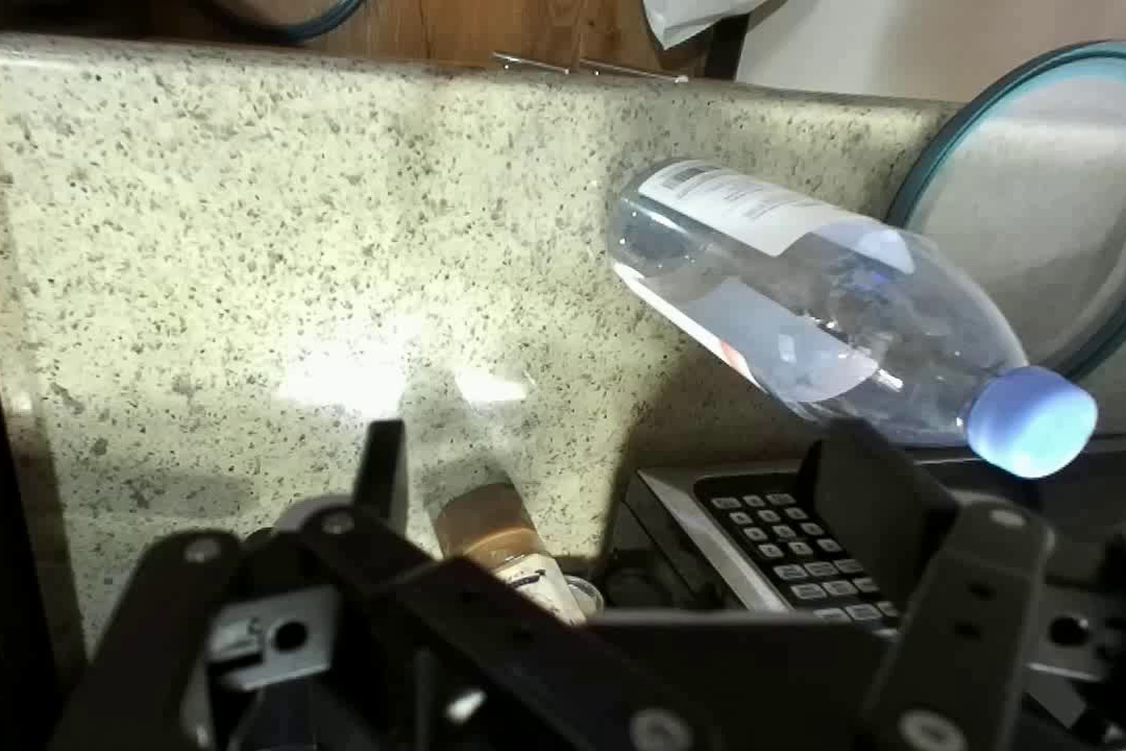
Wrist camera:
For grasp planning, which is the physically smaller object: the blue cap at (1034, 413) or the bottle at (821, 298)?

the blue cap

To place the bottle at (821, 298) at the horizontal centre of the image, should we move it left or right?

left

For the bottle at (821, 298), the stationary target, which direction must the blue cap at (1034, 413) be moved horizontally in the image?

left

